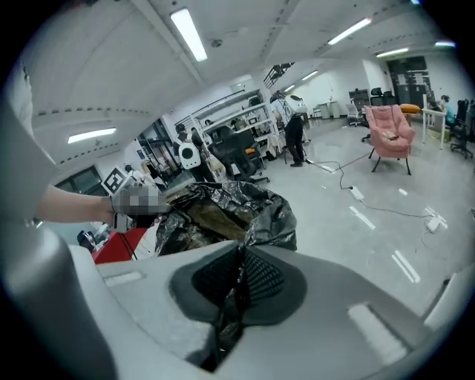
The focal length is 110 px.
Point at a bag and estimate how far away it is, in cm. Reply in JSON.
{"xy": [188, 154], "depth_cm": 171.0}
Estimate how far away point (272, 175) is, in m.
2.189
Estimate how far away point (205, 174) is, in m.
2.124
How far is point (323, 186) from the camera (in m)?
1.312
